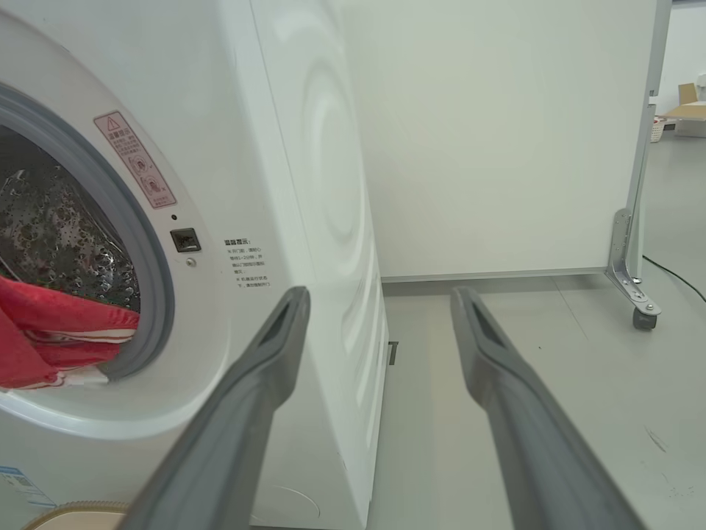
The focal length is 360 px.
### Find the depth of the spot at (701, 100). Report lengths in millimeters. No need to be exact. Leave out the unit.
2565

### please estimate depth for the spot at (48, 481)
Report lengths in millimeters. No need to be exact. Leave out the unit.
523

### Where along the depth axis is the spot at (525, 76), counting from the camera? Report lengths in millimeters. No need to be exact. Leave out the unit.
756

### Report the depth value at the spot at (675, 386). Report lengths in millimeters. No need to be exact. Leave out the unit.
628

### What's the front-to-back distance from the spot at (157, 391) to the spot at (652, 263), relative to the camera? Report lengths in millimeters. No need to be exact. Leave out the unit.
617

### Estimate depth: the spot at (590, 275). Report lengths in millimeters. No need to be exact. Leave out the unit.
1013

### Length of the straight line joining the spot at (48, 481) and the spot at (652, 263)? Report lengths in millimeters. No need to be exact. Leave out the unit.
1498

